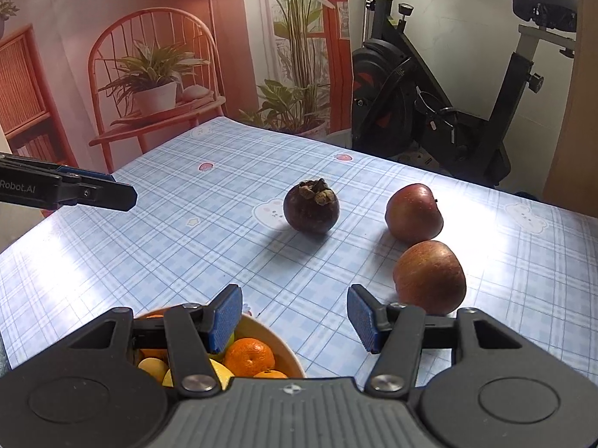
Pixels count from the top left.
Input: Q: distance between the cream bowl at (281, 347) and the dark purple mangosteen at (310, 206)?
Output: Approximately 154 mm.
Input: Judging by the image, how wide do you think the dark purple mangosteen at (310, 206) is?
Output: 59 mm wide.
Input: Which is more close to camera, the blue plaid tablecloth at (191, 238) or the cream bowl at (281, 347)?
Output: The cream bowl is nearer the lens.
